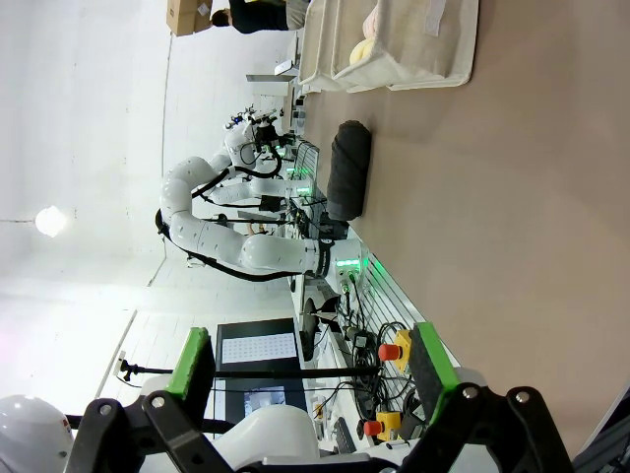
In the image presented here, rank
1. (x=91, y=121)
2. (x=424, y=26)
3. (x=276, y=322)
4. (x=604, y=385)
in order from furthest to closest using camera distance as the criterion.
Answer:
1. (x=91, y=121)
2. (x=276, y=322)
3. (x=424, y=26)
4. (x=604, y=385)

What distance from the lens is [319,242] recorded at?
117.1 centimetres

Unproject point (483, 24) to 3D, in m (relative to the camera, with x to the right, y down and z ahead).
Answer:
(0.200, -0.260, 0.336)

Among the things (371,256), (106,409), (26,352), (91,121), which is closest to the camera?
(106,409)

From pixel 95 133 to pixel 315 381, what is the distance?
4669 millimetres

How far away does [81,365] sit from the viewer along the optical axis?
2.879 m

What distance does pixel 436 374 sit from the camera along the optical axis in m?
0.114

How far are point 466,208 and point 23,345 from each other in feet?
14.141

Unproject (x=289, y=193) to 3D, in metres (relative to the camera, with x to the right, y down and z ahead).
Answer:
(-0.167, -0.319, 2.289)

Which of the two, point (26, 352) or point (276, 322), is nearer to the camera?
point (276, 322)

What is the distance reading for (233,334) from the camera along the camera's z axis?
151.3 cm

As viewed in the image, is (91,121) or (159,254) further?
(159,254)

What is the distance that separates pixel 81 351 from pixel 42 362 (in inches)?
18.25

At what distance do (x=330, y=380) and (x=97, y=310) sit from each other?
3602mm

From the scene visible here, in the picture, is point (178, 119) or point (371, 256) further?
point (178, 119)

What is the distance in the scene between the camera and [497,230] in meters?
0.341

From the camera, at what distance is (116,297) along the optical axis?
13.298ft

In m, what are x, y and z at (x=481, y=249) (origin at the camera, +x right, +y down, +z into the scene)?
(0.183, 0.007, 0.366)

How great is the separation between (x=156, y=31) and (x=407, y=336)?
5.045 meters

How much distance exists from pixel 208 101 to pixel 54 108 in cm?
234.6

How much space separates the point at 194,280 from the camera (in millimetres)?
4764

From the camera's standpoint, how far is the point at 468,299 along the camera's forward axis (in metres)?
0.386

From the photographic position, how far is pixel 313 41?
0.818 meters
